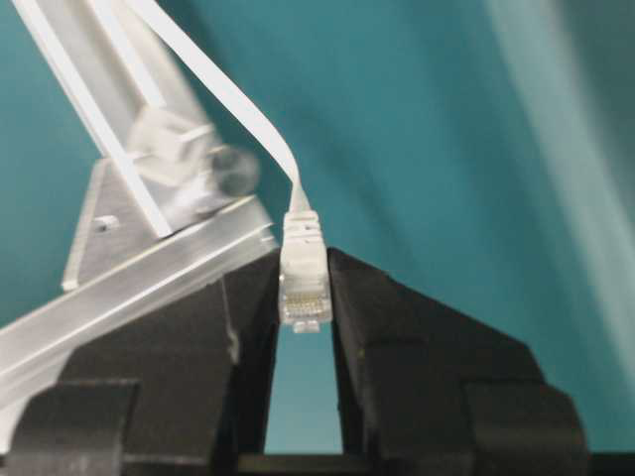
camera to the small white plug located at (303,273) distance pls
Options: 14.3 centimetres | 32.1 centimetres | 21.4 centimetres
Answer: 14.3 centimetres
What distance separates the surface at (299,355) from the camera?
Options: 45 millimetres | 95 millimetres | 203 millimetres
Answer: 203 millimetres
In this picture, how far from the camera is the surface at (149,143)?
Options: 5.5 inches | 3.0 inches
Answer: 5.5 inches
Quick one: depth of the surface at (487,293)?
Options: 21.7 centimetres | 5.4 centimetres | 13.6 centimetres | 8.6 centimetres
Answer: 21.7 centimetres
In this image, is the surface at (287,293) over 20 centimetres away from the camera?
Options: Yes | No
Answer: No
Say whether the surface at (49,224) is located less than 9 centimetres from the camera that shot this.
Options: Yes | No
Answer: No
